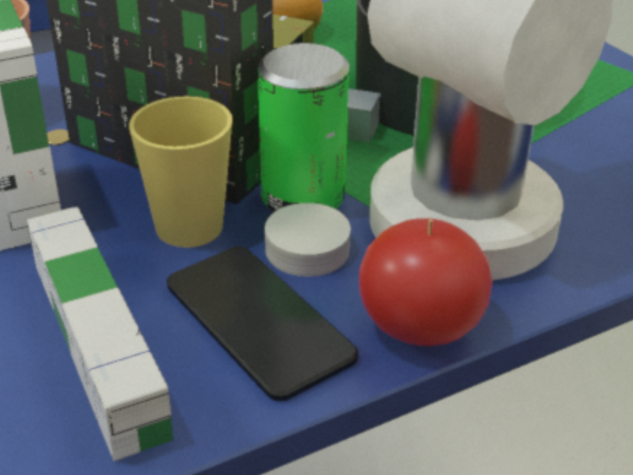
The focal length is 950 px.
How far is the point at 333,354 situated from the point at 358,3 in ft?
1.170

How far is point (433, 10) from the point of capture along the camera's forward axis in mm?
596

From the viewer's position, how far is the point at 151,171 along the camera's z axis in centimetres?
66.6

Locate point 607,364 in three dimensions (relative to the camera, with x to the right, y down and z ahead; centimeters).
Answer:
(45.4, 19.8, 155.1)

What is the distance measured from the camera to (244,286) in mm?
663

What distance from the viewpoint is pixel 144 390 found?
1.748ft

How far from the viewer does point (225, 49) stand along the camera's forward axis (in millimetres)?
673

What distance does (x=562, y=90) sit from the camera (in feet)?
2.052

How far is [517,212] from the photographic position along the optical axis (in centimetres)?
69.0

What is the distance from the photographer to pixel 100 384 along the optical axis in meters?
0.535

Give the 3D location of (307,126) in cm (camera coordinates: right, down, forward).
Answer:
(-0.6, -8.0, 68.2)

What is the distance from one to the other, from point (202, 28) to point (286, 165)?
0.118 meters

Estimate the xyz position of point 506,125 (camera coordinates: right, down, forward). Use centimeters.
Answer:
(12.4, -7.4, 63.8)

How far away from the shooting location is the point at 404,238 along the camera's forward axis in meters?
0.599
